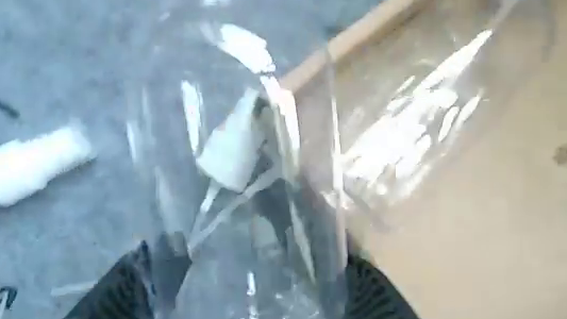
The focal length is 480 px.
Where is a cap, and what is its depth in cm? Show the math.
Location: (13, 170)
Endpoints: (21, 141), (44, 186)
Size in pixels = sqrt((44 - 21)^2 + (186 - 141)^2) = 51 px
Real size ≈ 2.0 cm
Distance = focal length * real size / size in pixels = 480 * 2.0 / 51 = 18.8 cm
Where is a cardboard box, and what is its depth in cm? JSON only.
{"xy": [488, 257], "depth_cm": 19.9}
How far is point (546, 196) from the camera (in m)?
0.197
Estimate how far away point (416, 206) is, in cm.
19.9
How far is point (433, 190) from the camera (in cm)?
19.9
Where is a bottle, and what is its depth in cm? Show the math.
Location: (444, 74)
Endpoints: (419, 12), (511, 96)
Size in pixels = sqrt((511 - 419)^2 + (96 - 12)^2) = 125 px
Real size ≈ 5.1 cm
Distance = focal length * real size / size in pixels = 480 * 5.1 / 125 = 19.6 cm
